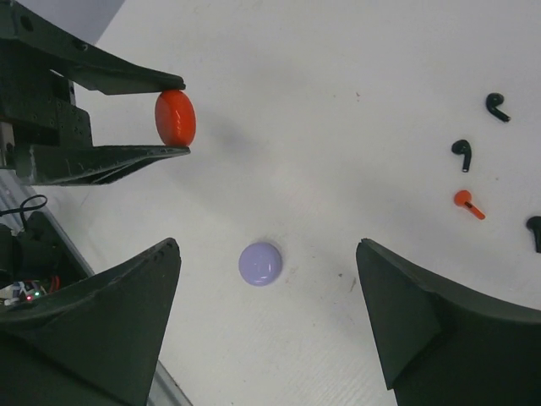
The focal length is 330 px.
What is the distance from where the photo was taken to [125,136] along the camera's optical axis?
51.7 cm

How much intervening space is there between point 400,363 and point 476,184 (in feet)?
0.922

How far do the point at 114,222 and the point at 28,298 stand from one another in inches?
7.48

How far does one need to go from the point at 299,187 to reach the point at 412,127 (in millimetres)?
139

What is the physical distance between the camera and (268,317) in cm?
37.3

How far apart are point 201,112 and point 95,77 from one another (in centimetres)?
24.3

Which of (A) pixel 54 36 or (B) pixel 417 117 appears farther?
(B) pixel 417 117

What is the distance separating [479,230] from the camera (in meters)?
0.312

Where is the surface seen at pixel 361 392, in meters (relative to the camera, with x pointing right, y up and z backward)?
(0.089, -0.185, -0.323)

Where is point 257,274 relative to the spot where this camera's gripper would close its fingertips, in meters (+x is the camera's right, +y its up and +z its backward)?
(-0.015, -0.060, -0.220)

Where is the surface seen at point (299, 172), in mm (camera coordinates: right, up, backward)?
(33, 39, -393)

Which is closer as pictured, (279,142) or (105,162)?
(105,162)

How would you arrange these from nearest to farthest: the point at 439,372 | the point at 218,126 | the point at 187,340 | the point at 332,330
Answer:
the point at 439,372, the point at 332,330, the point at 187,340, the point at 218,126

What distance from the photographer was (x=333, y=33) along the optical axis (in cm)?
41.3

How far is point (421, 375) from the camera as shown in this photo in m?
0.087

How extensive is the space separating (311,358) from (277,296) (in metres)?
0.073

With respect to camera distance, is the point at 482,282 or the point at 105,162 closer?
the point at 105,162

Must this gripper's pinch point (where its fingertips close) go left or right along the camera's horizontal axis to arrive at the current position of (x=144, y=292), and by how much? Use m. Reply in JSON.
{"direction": "left", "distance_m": 0.040}

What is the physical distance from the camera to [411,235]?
0.334 meters

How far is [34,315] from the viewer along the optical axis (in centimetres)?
6.4

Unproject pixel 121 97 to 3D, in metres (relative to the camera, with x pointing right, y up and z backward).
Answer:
(-0.248, 0.177, -0.538)

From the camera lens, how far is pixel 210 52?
484mm

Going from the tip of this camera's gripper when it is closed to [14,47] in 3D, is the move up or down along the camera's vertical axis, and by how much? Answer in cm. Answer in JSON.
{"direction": "up", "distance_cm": 10.6}

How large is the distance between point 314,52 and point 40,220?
0.507 metres

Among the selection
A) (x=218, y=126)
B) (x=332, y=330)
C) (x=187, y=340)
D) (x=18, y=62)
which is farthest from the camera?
(x=218, y=126)

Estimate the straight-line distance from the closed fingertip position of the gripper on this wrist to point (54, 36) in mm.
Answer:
178

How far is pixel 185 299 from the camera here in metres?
0.418
